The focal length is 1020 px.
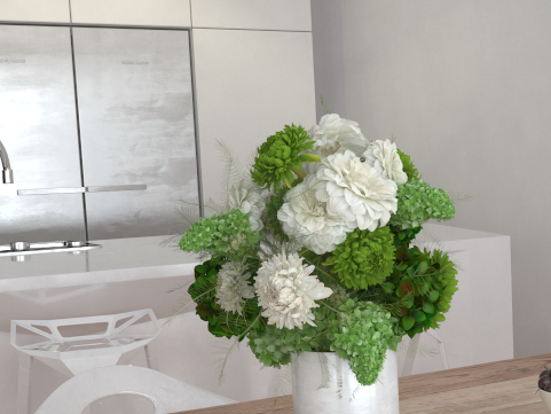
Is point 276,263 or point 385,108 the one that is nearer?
point 276,263

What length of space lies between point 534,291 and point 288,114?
1.69 metres

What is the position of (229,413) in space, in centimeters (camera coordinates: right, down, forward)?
(-7, 33, 163)

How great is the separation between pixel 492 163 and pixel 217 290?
3.39 metres

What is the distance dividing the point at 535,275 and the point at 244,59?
1.87 meters

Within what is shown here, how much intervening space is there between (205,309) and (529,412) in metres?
0.58

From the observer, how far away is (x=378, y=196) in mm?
1107

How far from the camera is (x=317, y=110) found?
5.80 meters

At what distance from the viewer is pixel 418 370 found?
10.8ft

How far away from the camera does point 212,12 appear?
5.02 meters

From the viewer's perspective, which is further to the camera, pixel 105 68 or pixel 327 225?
pixel 105 68

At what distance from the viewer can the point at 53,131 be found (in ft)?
15.5

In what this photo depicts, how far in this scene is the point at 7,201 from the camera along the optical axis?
4.65 metres

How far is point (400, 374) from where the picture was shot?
3.27m

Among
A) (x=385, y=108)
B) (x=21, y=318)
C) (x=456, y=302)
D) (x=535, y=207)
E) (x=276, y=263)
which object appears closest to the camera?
(x=276, y=263)

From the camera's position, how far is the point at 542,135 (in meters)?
4.00

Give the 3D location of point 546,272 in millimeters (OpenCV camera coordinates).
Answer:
(1092, 260, 4006)

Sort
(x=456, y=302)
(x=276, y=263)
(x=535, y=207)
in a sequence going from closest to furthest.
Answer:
(x=276, y=263) → (x=456, y=302) → (x=535, y=207)

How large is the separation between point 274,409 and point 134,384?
0.69 metres

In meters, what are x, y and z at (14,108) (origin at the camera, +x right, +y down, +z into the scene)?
(-1.14, -0.43, 4.66)

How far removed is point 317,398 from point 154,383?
1.14 m

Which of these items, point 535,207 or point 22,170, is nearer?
point 535,207

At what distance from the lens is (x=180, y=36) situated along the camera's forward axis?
4.97m
